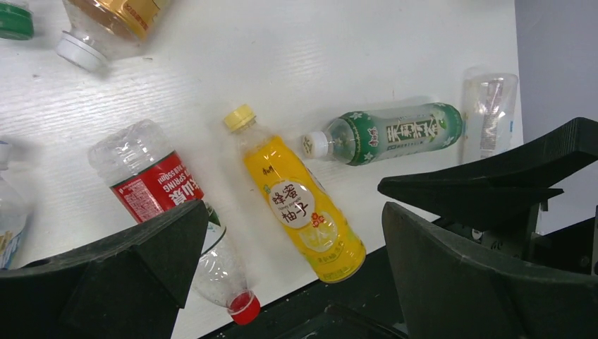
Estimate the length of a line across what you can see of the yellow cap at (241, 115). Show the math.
True span ~ 3.0 cm
Endpoints: (227, 126), (251, 109)
Apparent span = sqrt((251 - 227)**2 + (126 - 109)**2) = 29 px
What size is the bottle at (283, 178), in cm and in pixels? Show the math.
True span ~ 21.5 cm
Endpoints: (236, 110), (350, 276)
Apparent span = sqrt((350 - 236)**2 + (276 - 110)**2) = 201 px
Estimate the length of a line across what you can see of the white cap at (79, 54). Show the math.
True span ~ 1.8 cm
Endpoints: (74, 64), (86, 44)
Apparent span = sqrt((86 - 74)**2 + (64 - 44)**2) = 23 px
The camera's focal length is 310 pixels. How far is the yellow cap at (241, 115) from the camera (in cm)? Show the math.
Depth = focal length * true span / apparent span = 310 * 3.0 / 29 = 32.1 cm
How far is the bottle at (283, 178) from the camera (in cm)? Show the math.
Depth = focal length * true span / apparent span = 310 * 21.5 / 201 = 33.2 cm
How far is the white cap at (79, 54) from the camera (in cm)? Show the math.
Depth = focal length * true span / apparent span = 310 * 1.8 / 23 = 24.3 cm
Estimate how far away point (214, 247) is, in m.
0.282
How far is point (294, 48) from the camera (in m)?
0.358
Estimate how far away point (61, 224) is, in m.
0.278
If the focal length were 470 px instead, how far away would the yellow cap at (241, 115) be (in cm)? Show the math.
Depth = focal length * true span / apparent span = 470 * 3.0 / 29 = 48.6 cm
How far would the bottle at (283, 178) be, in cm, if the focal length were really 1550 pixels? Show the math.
Depth = focal length * true span / apparent span = 1550 * 21.5 / 201 = 165.8 cm
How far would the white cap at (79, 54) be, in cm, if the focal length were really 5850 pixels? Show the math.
Depth = focal length * true span / apparent span = 5850 * 1.8 / 23 = 457.8 cm
